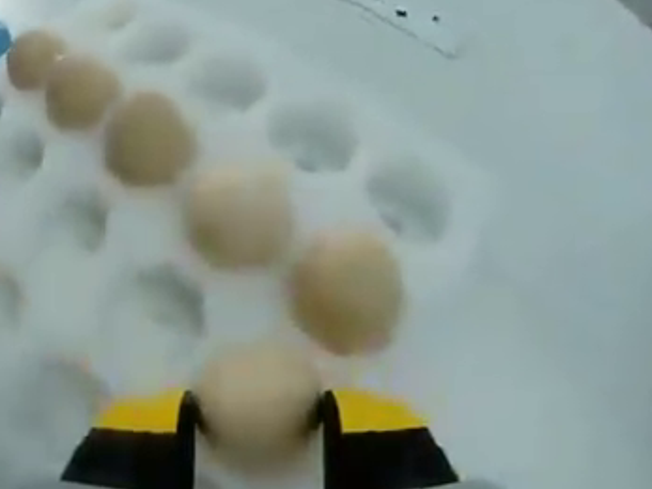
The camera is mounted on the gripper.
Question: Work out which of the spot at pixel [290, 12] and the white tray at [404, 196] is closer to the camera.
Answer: Pretty sure it's the white tray at [404, 196].

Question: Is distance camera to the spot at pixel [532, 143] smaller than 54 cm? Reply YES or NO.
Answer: YES

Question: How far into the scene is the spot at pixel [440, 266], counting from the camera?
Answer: About 16.3 cm.

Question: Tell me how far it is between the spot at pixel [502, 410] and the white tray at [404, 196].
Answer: Straight line: 11.6 cm.

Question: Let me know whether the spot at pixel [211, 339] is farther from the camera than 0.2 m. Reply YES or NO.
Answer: NO

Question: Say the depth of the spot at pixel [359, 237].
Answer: About 13.6 cm from the camera.

